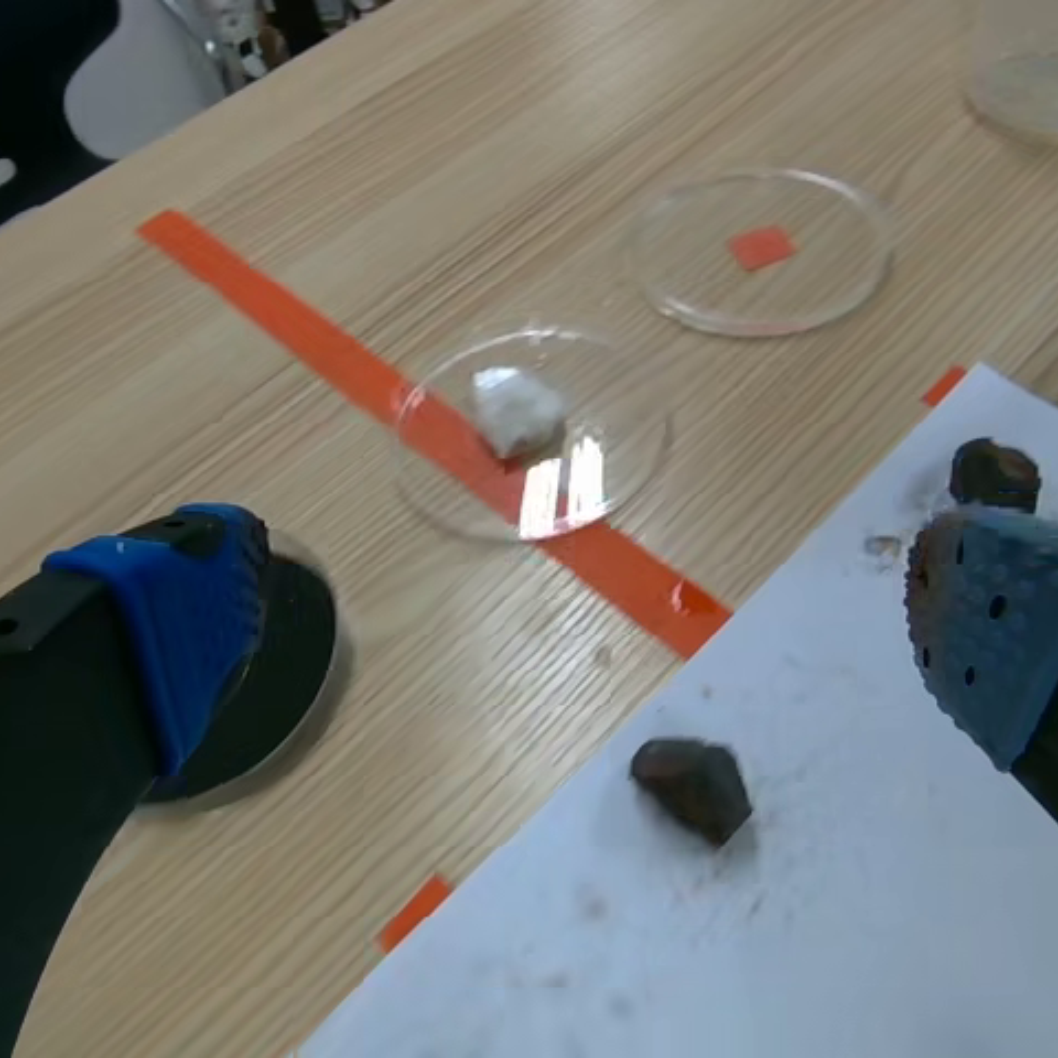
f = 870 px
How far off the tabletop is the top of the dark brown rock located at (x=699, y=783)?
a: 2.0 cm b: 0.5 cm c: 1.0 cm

a: 2.0 cm

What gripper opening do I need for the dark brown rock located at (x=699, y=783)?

2.7 cm

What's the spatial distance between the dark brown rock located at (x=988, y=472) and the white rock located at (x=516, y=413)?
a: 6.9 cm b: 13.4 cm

b: 13.4 cm

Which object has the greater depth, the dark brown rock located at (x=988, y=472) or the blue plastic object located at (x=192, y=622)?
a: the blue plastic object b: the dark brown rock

b: the dark brown rock

